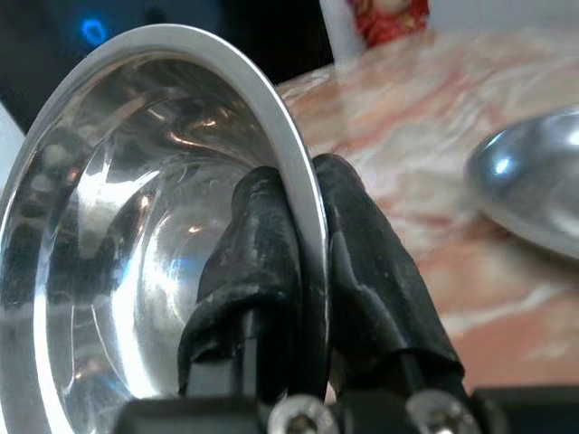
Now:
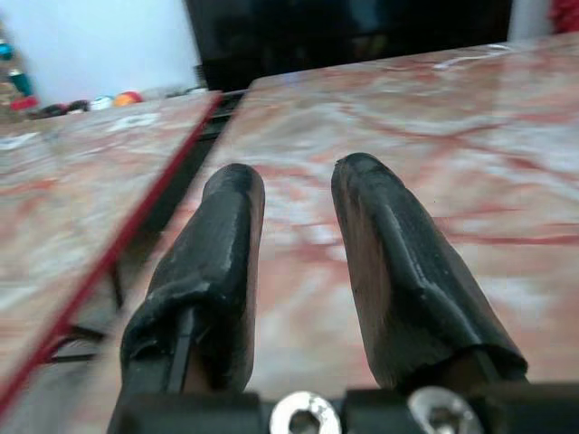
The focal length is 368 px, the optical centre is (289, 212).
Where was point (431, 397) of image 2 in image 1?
on the gripper
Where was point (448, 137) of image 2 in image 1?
hidden
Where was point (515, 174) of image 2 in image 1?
hidden
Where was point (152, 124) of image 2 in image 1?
out of view
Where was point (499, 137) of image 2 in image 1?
hidden
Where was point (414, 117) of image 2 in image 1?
hidden
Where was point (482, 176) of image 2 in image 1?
hidden
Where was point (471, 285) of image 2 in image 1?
on the gripper
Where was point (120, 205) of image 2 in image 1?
out of view
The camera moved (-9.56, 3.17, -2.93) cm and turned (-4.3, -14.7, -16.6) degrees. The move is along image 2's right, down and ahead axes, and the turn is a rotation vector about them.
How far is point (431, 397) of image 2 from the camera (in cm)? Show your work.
Match in image 1: it moves with the camera, so can't triangulate
Depth ≈ 6.1 cm
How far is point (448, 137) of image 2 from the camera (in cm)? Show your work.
Match in image 1: hidden, so can't triangulate
Depth ≈ 42.4 cm
